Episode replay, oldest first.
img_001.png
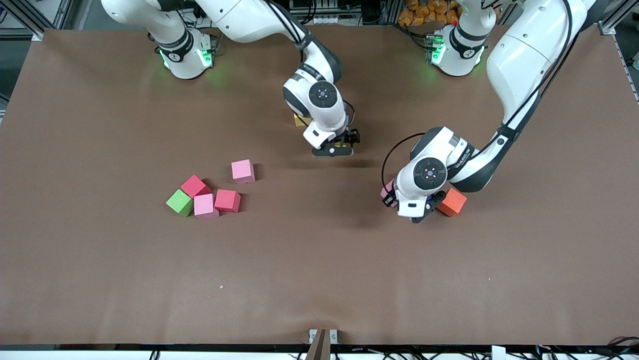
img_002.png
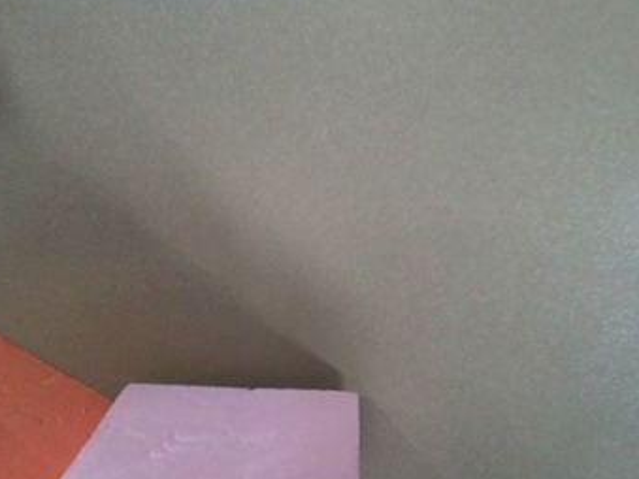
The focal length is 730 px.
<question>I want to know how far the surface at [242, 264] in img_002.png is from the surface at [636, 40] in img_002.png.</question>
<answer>The distance is about 10.2cm.</answer>
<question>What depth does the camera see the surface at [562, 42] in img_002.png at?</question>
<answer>The surface at [562, 42] in img_002.png sits about 17.2cm away.</answer>
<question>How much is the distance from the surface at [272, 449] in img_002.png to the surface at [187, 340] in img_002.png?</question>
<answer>Around 5.1cm.</answer>
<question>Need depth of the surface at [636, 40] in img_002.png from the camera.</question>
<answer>The camera is 17.1cm from the surface at [636, 40] in img_002.png.</answer>
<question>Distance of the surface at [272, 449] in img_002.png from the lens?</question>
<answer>Close to 14.9cm.</answer>
